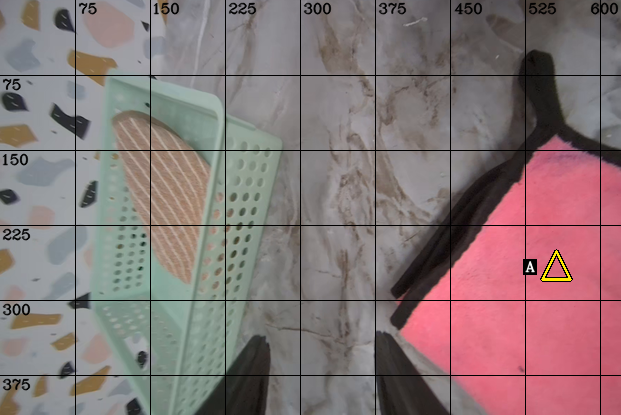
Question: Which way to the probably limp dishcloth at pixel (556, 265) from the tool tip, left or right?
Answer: In the photo, the probably limp dishcloth at pixel (556, 265) is found to the right of the gripper.

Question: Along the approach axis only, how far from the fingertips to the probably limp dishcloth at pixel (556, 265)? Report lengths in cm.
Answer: Along the tool axis, the probably limp dishcloth at pixel (556, 265) sits beyond the tool tip by 4.8 centimetres.

